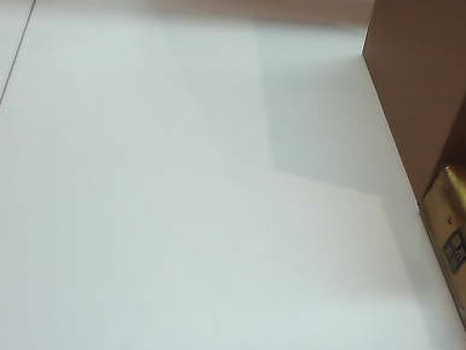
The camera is 33.4 cm above the work surface.
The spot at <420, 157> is 3.3 cm above the work surface.
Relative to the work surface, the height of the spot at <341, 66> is 0.0 cm.
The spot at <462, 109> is 10.8 cm above the work surface.
